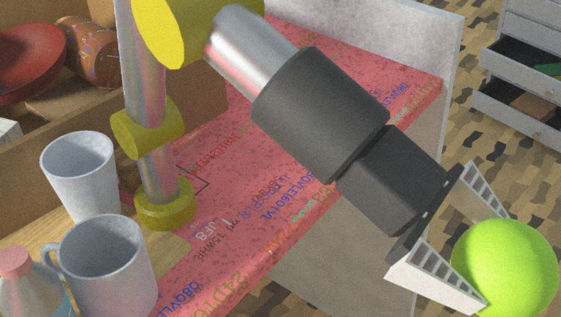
Estimate depth: the point at column 229, row 218.
A. 82 centimetres B. 43 centimetres
A
How far into the scene is the mug @ column 101, row 257, counting from the camera?
A. 74 centimetres B. 107 centimetres C. 226 centimetres D. 156 centimetres
A
What distance is the bowl @ column 30, row 59 from the camera at?
A. 101 centimetres B. 338 centimetres C. 185 centimetres
A
Estimate the camera's range to the cup @ column 80, row 161.
A. 81 centimetres B. 150 centimetres
A
